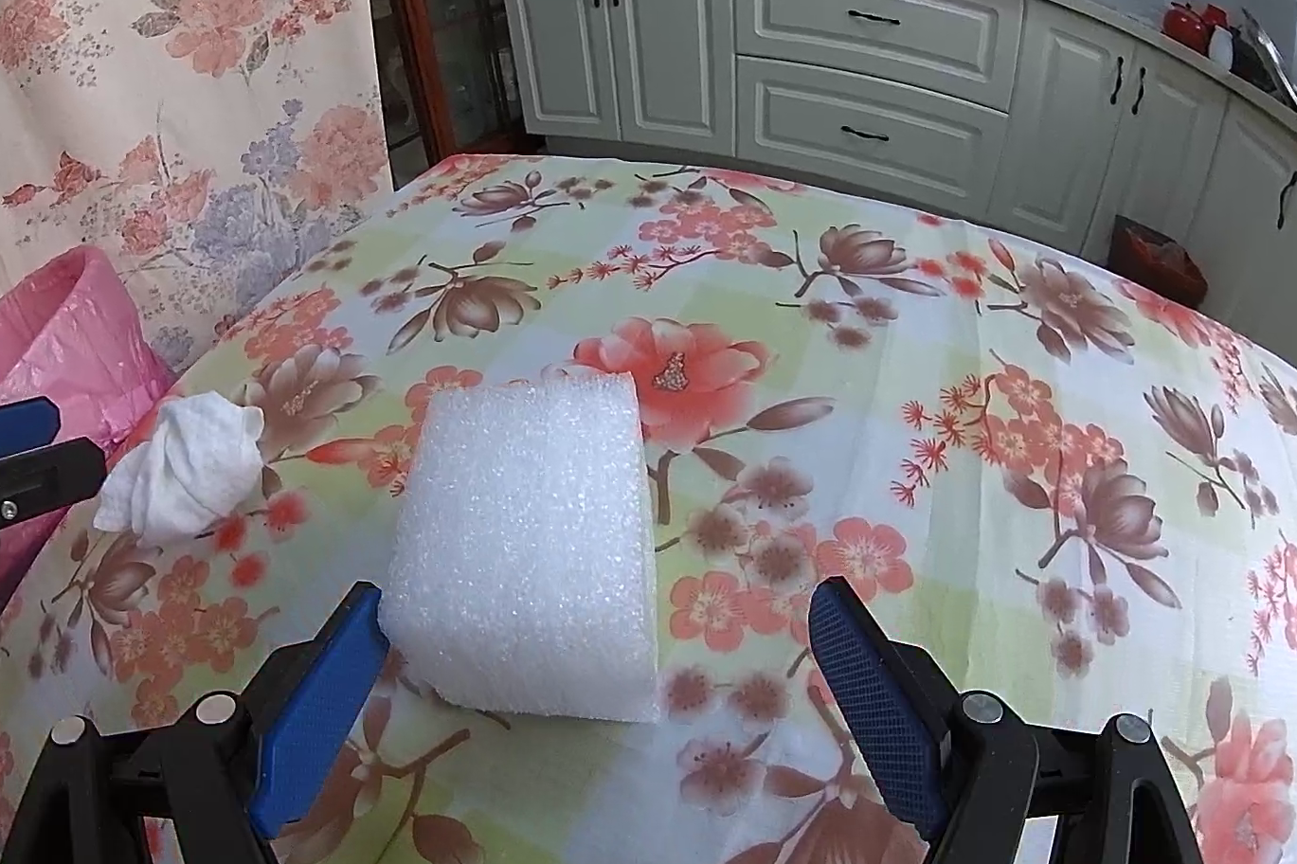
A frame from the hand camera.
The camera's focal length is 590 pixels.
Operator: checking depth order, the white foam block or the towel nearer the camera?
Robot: The white foam block.
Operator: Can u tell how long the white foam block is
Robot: Approximately 7.5 cm.
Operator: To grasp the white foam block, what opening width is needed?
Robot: Approximately 5.1 cm.
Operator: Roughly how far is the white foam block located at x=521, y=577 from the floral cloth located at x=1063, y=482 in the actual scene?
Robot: Approximately 19.4 cm.
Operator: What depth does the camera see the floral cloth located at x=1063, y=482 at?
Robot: Approximately 16.5 cm.
